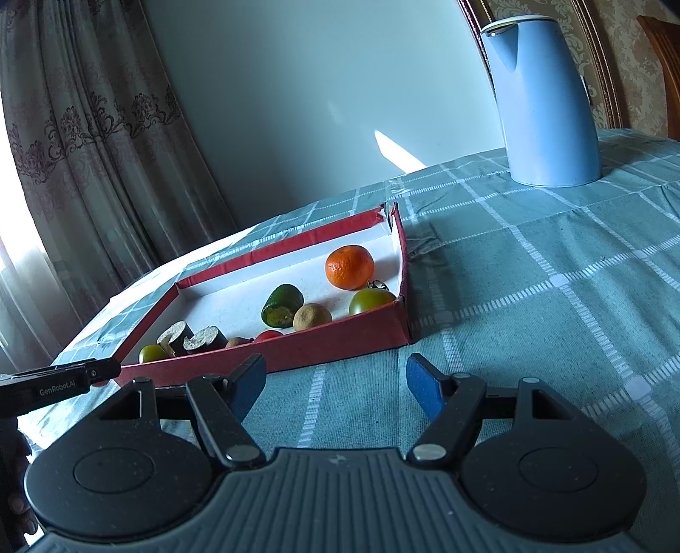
If the robot collected items in top-down order as shown in the photo, which of the orange at [350, 266] or the light blue kettle would be collected earlier?
the light blue kettle

For the quickest grab of the light blue kettle, should the gripper parked at the left or right edge of the picture be used?
right

Which should a helper touch first if told to work through the objects from right to left in this photo, the orange at [350, 266] or the light blue kettle?
the light blue kettle

Suppose the image is rotated 180 degrees. Which of the light blue kettle or the orange at [350, 266] would end up nearer the top edge?
the orange

